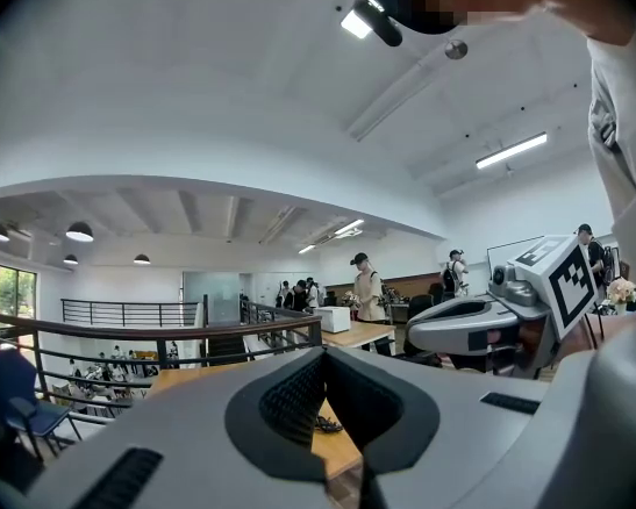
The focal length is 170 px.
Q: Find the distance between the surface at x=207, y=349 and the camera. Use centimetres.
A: About 454.3 cm
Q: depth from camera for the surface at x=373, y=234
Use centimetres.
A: About 509.3 cm
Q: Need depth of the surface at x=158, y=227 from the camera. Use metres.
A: About 4.485 m
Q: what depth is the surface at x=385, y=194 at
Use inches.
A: About 95.8 in
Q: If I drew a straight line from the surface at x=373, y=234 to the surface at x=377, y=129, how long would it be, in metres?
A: About 3.210 m
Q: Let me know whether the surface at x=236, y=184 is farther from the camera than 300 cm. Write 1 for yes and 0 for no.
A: 0
